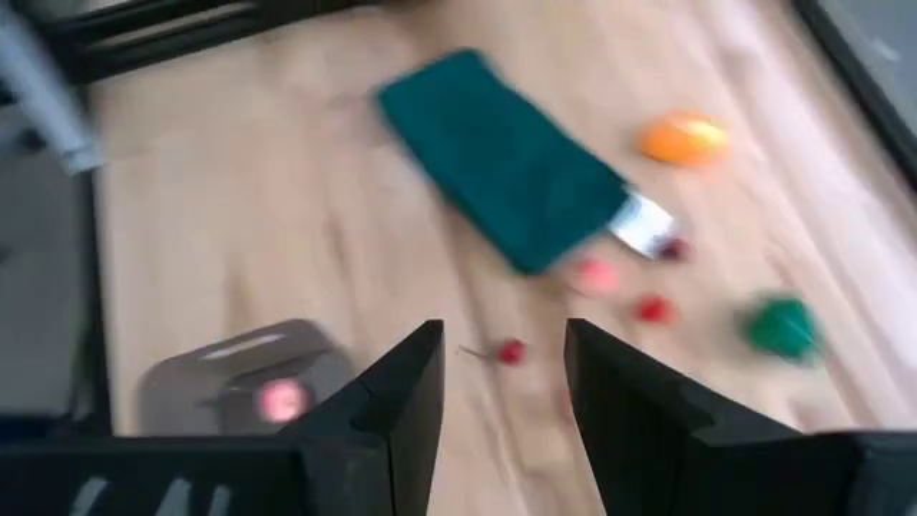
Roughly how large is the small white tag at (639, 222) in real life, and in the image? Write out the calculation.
Physical size ≈ 5.0 cm
Edge pixels: (622, 210), (667, 242)
Size in pixels = √((667 - 622)² + (242 - 210)²) = 55 px
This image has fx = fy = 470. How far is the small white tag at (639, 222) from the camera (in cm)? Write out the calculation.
Distance from the camera = focal length × physical size / size in pixels = 470 × 5.0 / 55 = 42.7 cm
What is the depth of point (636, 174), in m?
0.436
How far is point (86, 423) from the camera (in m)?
0.393
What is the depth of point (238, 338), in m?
0.330
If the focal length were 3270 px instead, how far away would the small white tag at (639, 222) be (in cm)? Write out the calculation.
Distance from the camera = focal length × physical size / size in pixels = 3270 × 5.0 / 55 = 297.3 cm
